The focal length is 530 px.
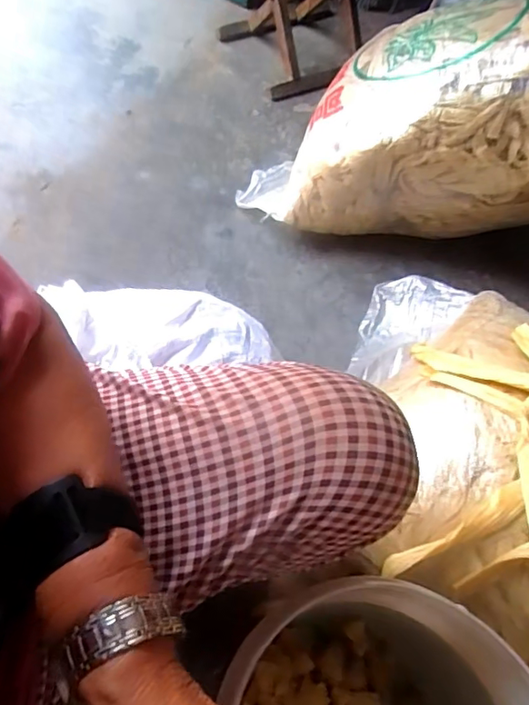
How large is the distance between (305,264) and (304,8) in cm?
83.7

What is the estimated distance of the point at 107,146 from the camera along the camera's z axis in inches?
40.87

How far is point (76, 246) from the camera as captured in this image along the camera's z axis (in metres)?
0.89

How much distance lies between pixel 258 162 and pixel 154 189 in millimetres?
218

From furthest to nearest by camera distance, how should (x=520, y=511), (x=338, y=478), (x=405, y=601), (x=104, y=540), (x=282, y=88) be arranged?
(x=282, y=88) > (x=520, y=511) > (x=405, y=601) > (x=338, y=478) > (x=104, y=540)

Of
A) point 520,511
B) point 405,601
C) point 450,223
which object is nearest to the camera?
point 405,601

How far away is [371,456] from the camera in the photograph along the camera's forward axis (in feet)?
0.97

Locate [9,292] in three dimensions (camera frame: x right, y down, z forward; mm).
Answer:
(-129, -30, 252)

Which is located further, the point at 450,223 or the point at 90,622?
the point at 450,223

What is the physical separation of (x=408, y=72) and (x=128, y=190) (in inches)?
20.07

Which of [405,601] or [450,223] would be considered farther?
[450,223]

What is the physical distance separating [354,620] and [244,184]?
0.77m

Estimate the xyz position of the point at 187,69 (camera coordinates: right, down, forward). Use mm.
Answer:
(-188, -670, 1243)

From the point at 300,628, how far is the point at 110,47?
4.133 ft

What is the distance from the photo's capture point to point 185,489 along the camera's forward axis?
0.31 m

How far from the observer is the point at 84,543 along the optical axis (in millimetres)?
222

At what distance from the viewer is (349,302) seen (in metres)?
0.91

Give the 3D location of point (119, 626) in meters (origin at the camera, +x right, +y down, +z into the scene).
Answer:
(-0.059, 0.110, 0.206)

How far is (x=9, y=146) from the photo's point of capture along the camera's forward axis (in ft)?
3.36

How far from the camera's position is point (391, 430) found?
0.31m

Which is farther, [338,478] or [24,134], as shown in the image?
[24,134]

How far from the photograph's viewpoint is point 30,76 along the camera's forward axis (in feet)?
3.75

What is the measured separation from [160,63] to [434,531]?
1185 millimetres
